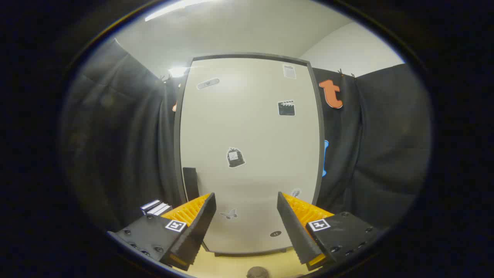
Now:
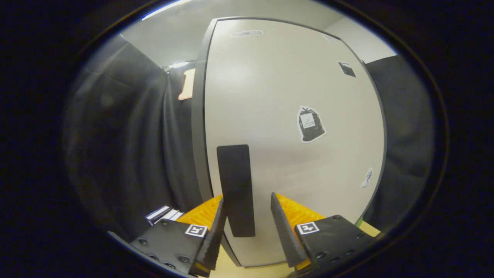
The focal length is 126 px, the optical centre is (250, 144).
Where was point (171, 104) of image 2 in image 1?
[166, 113]
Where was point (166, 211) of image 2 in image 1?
[157, 204]
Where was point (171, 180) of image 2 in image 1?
[163, 179]
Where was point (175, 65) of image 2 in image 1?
[171, 75]
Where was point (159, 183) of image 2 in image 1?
[153, 180]
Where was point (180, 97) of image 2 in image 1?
[173, 108]
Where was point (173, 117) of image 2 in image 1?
[167, 125]
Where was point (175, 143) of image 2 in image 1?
[168, 147]
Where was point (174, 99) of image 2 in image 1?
[169, 110]
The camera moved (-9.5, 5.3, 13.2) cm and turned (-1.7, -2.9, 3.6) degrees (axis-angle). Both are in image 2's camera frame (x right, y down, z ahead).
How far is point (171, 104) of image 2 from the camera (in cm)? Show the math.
Same point in image 1: (166, 113)
Lens distortion: too large to triangulate
Depth ~ 72.9 cm
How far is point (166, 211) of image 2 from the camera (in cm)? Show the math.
Same point in image 1: (157, 204)
Lens distortion: too large to triangulate
Depth ~ 35.4 cm
